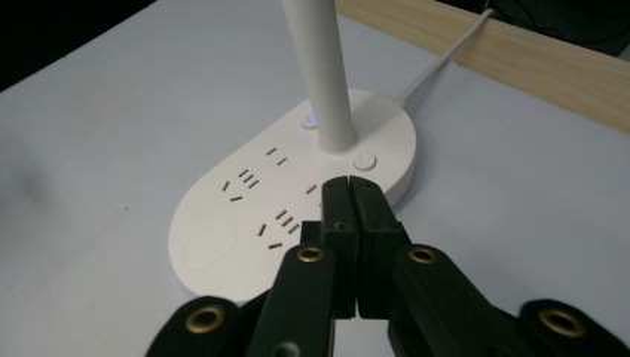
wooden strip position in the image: (520, 60)
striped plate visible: Nope
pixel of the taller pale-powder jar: Not visible
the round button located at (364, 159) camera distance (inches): 8
